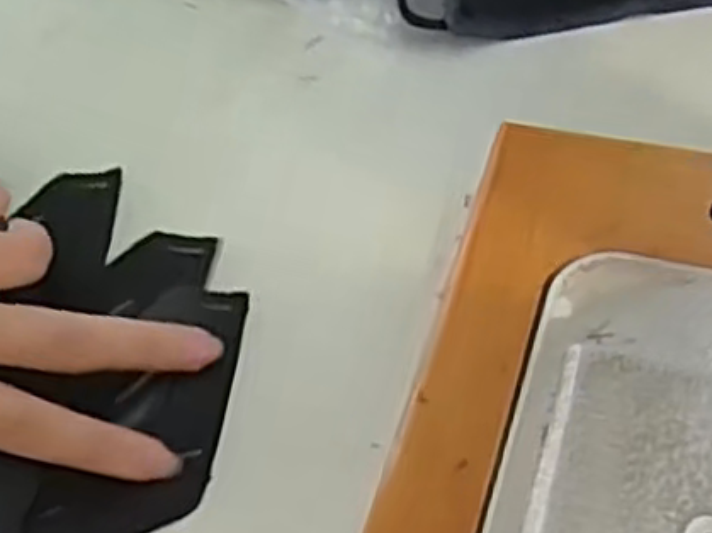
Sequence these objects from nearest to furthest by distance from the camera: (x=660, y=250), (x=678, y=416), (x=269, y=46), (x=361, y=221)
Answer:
(x=678, y=416) → (x=660, y=250) → (x=361, y=221) → (x=269, y=46)

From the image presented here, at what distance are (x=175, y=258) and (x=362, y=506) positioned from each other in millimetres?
122

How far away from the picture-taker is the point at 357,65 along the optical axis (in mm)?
461

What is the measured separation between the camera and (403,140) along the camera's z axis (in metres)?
0.43

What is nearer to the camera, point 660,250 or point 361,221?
point 660,250

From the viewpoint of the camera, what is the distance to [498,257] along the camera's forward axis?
354mm

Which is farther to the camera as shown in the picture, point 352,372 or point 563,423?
point 352,372

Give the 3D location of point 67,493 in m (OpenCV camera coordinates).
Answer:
(-0.086, 0.068, 0.331)

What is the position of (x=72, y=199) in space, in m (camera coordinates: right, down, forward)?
(-0.106, -0.025, 0.414)

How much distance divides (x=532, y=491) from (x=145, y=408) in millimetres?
128

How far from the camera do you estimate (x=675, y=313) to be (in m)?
0.33

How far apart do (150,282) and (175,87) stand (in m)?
0.11

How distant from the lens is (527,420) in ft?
1.04

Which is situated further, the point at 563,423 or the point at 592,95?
the point at 592,95

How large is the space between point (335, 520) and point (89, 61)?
0.24 metres

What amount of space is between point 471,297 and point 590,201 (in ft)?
0.17

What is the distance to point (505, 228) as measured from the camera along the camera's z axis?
35.9cm

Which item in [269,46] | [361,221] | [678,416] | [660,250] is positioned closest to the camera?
[678,416]

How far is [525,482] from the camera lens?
11.99 inches

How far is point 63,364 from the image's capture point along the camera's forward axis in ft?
1.09

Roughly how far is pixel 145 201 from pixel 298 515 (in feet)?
0.48

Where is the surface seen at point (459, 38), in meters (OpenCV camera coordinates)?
(0.043, -0.095, 0.456)

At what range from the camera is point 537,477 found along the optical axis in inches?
11.89
